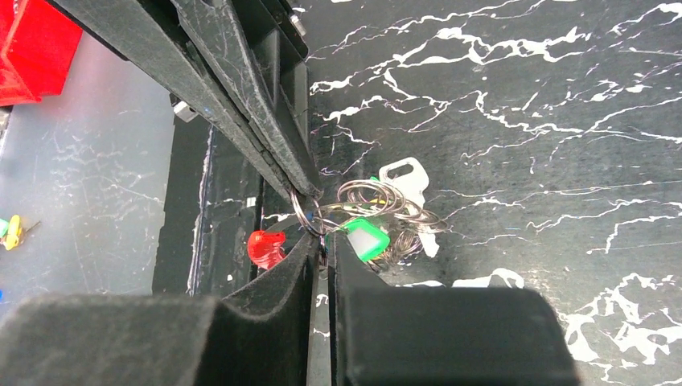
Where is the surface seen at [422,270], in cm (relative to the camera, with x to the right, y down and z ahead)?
(6.1, 5.6, 26.3)

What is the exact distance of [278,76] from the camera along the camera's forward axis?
14.4 centimetres

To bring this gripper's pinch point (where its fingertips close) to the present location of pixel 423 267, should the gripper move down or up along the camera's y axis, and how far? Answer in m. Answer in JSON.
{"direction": "down", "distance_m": 0.036}

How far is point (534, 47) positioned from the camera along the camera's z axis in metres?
0.277

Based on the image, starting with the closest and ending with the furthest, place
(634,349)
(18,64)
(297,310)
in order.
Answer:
(297,310), (634,349), (18,64)

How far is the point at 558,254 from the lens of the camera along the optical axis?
234 millimetres

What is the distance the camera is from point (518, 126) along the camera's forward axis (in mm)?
266

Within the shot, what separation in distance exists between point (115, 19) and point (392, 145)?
0.221m

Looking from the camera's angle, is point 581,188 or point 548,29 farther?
point 548,29

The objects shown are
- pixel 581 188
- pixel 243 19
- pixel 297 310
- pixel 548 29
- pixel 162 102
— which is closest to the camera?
pixel 297 310

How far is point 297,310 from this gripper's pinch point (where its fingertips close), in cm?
7.1

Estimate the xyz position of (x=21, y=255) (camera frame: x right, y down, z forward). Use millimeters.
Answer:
(-427, 78, 460)

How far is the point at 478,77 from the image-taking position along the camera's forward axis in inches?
11.35

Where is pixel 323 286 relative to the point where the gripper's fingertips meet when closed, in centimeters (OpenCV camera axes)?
(-0.7, 5.7, 14.0)

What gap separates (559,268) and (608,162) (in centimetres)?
8.1

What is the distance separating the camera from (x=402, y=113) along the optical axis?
0.305 m

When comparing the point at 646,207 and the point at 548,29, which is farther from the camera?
the point at 548,29

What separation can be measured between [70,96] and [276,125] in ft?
1.847

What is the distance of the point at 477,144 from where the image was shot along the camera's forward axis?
274 millimetres

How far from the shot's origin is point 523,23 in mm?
286

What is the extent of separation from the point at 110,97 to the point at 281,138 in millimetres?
474

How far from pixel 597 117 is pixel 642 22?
0.261 ft

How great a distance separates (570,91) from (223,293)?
0.336m

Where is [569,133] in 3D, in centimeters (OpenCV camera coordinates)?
(16.5, -4.6, 25.1)

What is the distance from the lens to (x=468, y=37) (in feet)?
0.989

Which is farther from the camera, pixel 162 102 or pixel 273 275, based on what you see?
pixel 162 102

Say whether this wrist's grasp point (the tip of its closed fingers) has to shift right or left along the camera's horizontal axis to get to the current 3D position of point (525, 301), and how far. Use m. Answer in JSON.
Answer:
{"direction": "right", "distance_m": 0.026}
